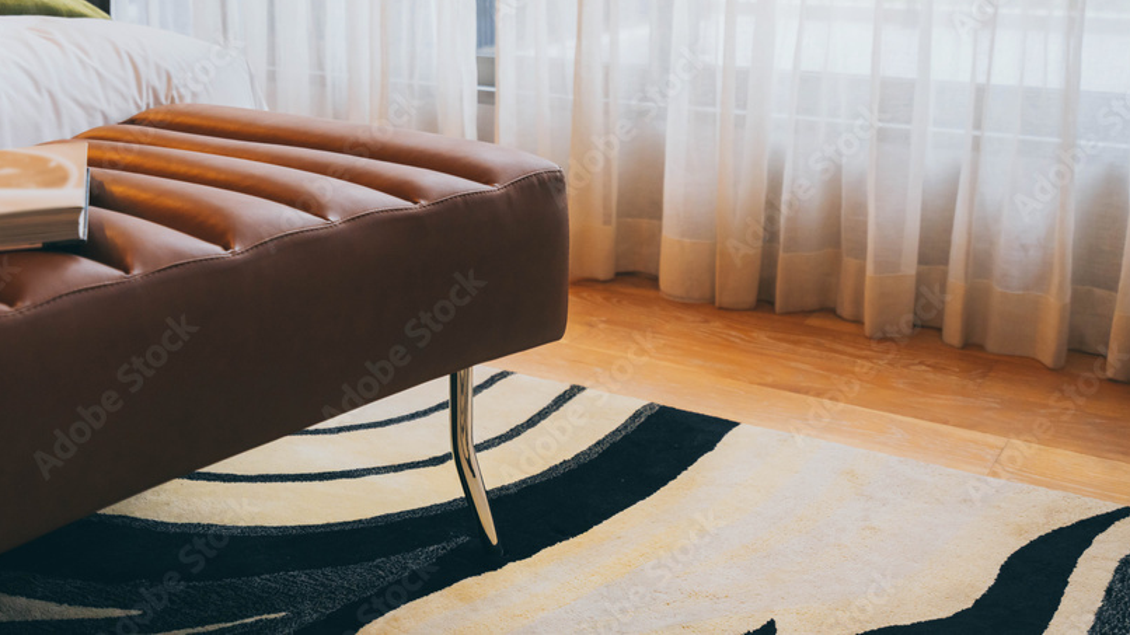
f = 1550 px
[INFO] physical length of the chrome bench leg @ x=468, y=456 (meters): 0.20
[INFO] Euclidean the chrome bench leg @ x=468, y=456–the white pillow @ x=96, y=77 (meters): 0.69
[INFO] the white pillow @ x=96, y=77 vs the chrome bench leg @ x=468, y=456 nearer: chrome bench leg
